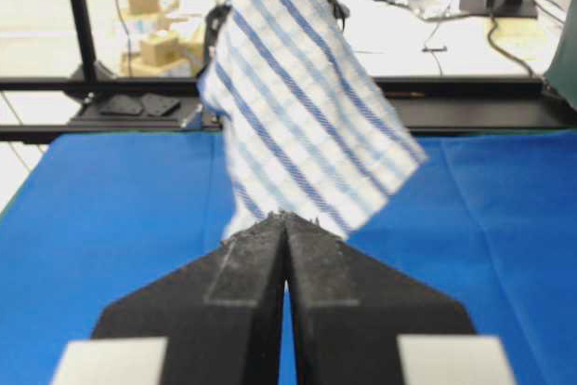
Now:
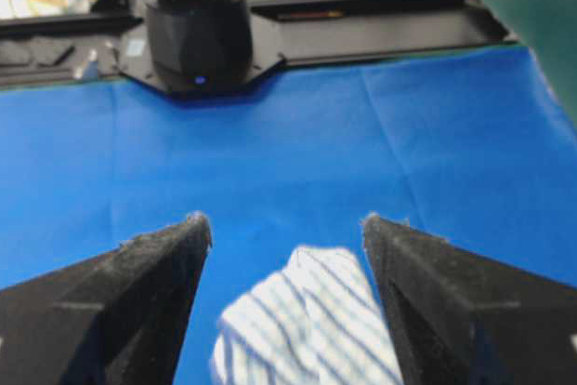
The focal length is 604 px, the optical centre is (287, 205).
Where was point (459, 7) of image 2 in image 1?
[534, 97]
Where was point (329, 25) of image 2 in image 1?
[412, 103]
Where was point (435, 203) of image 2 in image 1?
[510, 258]
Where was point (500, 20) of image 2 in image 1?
[576, 109]
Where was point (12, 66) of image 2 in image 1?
[125, 115]
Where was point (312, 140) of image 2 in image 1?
[393, 195]
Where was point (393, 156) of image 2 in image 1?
[470, 215]
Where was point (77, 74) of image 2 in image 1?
[183, 124]
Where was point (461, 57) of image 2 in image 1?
[537, 137]
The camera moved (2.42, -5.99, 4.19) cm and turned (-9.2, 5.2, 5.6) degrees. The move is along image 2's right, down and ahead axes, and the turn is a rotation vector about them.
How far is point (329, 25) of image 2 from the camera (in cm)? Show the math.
In image 1: (412, 103)
Lens distortion: small
Corrected for the turn = (412, 103) rotated by (9.2, -5.2, -5.6) degrees = (344, -8)
Parallax in y = -8 - 25 = -33 px
Pixels from centre = -8 - 205 = -213 px
Depth = (focal length * move down - pixels from centre * move ahead) / parallax = (604 * (-5.99) - (-213) * 4.19) / (-33) = (-3617.96 - (-892.47)) / (-33) = -2725.49 / (-33) = 82.6 cm
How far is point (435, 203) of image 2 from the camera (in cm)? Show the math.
In image 1: (510, 258)
Lens distortion: small
Corrected for the turn = (510, 258) rotated by (9.2, -5.2, -5.6) degrees = (449, 142)
Parallax in y = 142 - 203 = -61 px
Pixels from centre = 142 - 205 = -63 px
Depth = (focal length * move down - pixels from centre * move ahead) / parallax = (604 * (-5.99) - (-63) * 4.19) / (-61) = (-3617.96 - (-263.97)) / (-61) = -3353.99 / (-61) = 55.0 cm
